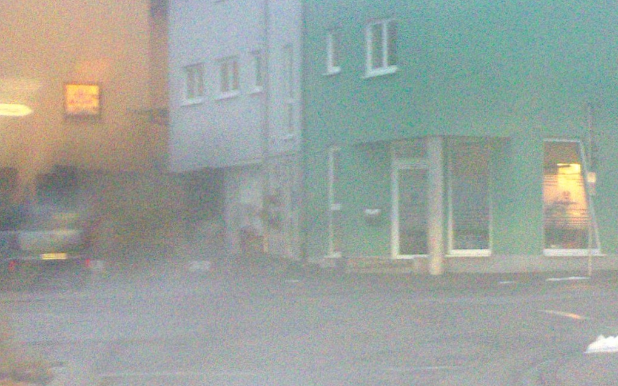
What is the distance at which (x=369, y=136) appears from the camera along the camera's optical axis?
46.0 m

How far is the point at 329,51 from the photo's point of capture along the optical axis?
157 feet

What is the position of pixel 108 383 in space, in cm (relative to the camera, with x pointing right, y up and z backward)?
(-162, -154, -1683)

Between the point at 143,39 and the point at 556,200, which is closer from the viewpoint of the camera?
the point at 556,200

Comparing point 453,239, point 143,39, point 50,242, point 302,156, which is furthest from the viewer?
point 143,39

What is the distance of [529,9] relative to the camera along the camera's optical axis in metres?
43.9

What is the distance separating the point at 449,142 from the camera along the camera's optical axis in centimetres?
4313

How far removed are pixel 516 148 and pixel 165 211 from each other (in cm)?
818

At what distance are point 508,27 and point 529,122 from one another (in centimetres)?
203

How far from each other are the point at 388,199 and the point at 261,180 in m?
8.06

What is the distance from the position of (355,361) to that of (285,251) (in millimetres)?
30942

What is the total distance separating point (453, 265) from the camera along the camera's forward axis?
1691 inches

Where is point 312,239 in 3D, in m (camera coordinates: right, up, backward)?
(0.09, -1.11, -50.01)

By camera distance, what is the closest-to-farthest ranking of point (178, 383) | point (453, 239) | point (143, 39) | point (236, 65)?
1. point (178, 383)
2. point (453, 239)
3. point (236, 65)
4. point (143, 39)

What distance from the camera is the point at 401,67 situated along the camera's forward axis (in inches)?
1765

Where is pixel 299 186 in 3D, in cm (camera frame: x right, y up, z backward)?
(-22, 15, -5034)

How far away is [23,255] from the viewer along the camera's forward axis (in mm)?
39278

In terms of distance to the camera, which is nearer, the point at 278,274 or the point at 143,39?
the point at 278,274

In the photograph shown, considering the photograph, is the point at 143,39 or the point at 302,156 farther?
the point at 143,39

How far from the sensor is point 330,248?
1869 inches

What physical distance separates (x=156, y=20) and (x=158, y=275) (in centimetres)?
1688

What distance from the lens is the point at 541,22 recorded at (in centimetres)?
4405

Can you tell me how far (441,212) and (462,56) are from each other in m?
3.81
